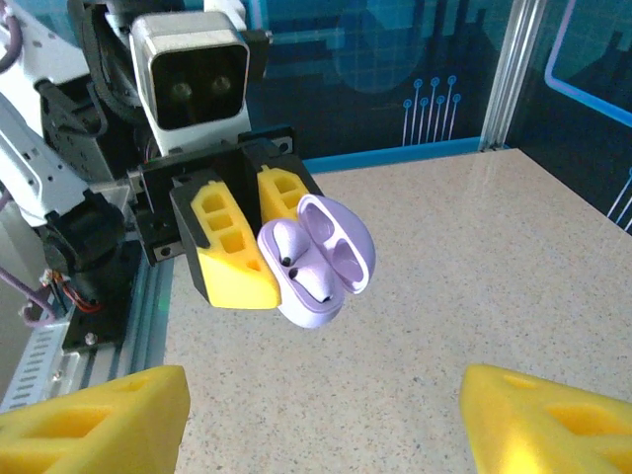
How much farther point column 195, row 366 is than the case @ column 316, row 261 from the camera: 28.9 centimeters.
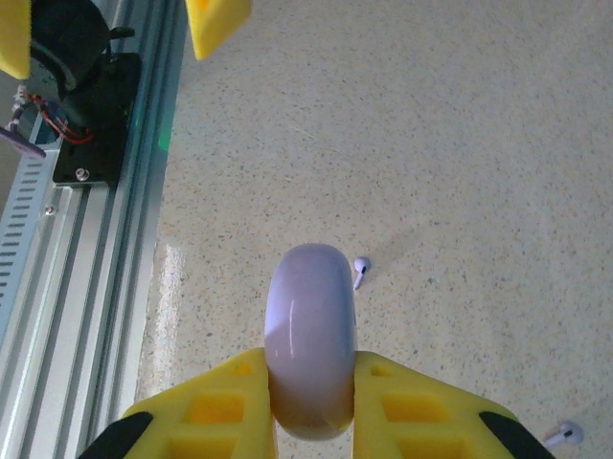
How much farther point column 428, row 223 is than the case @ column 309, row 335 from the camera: 32.1 centimeters.
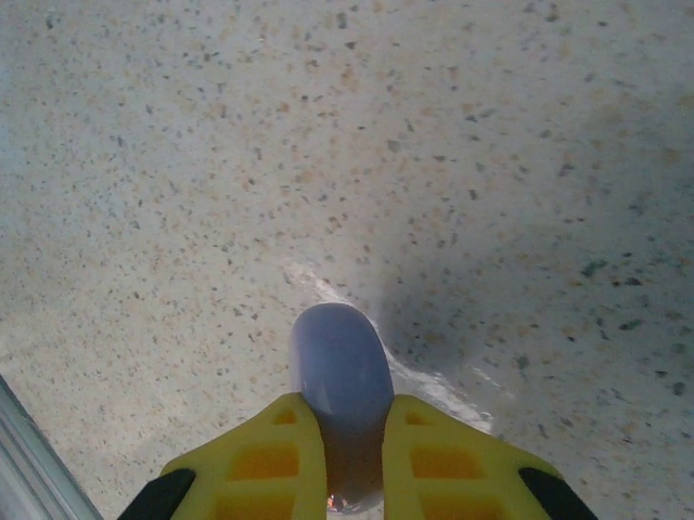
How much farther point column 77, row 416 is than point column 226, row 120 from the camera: 12.2 centimeters.
